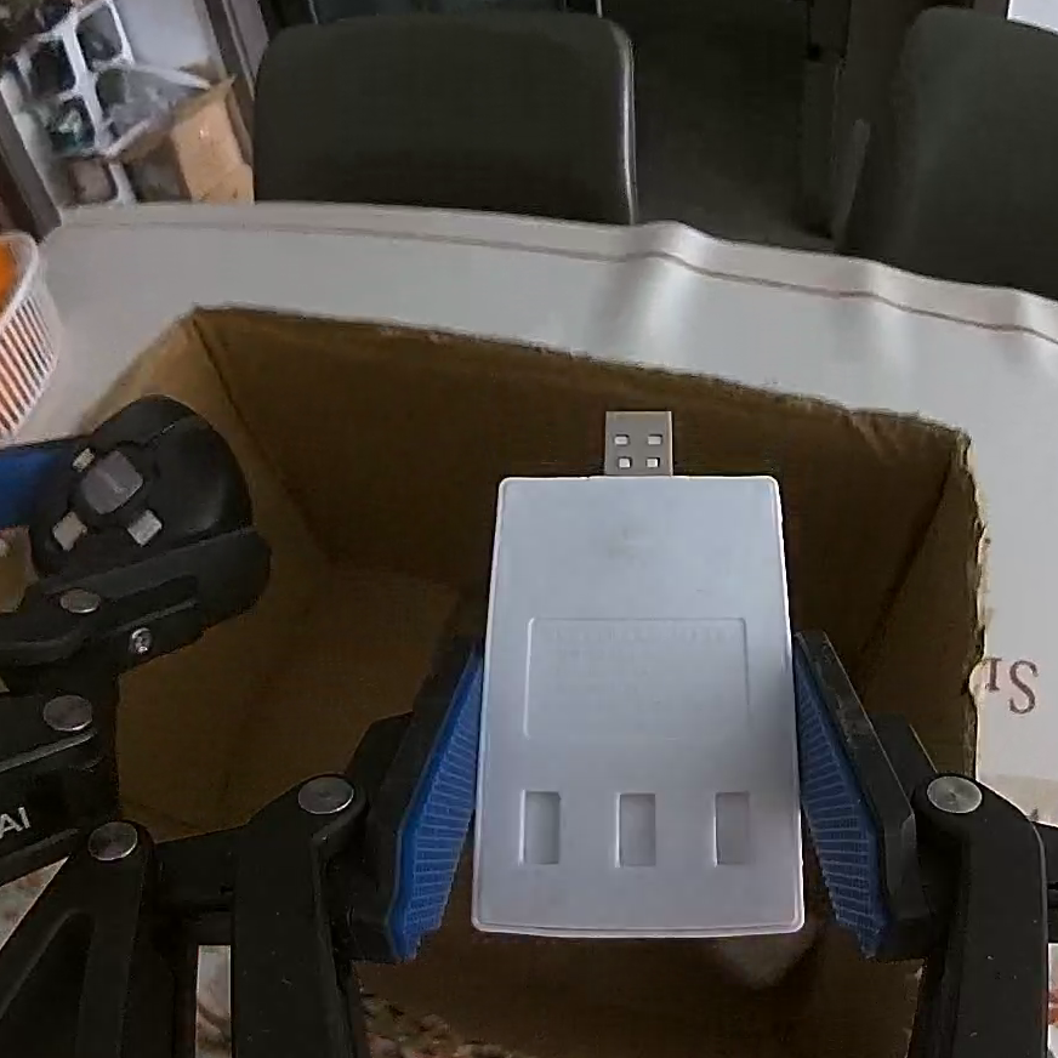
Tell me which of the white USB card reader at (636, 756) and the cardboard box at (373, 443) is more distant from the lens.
It would be the cardboard box.
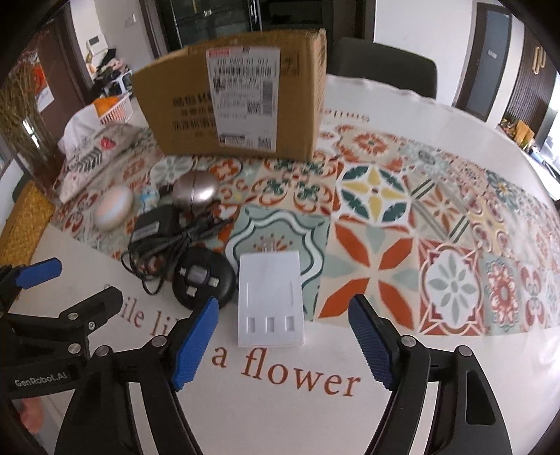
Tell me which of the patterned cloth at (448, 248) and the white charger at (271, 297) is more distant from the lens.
It would be the patterned cloth.
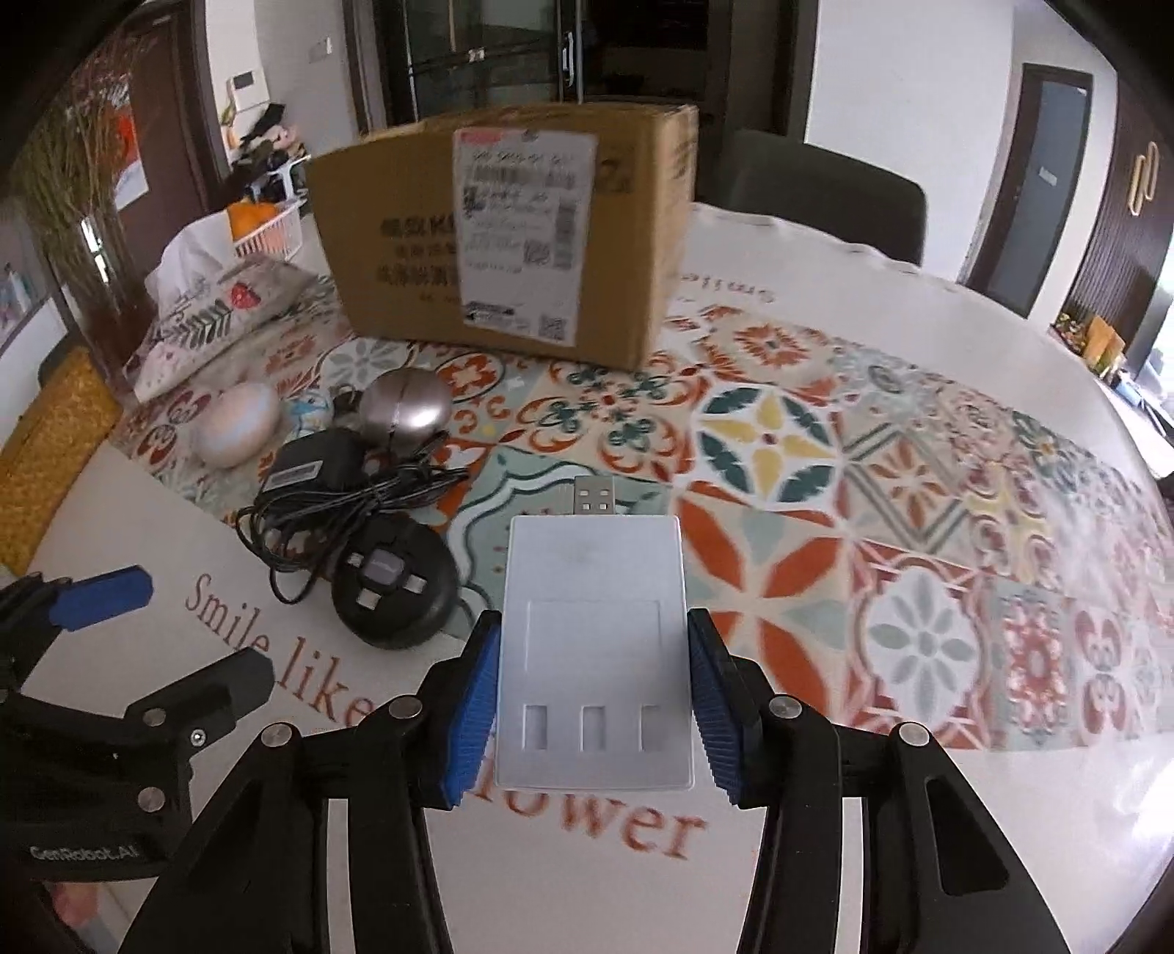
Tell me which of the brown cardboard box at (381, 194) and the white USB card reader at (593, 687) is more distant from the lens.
It would be the brown cardboard box.
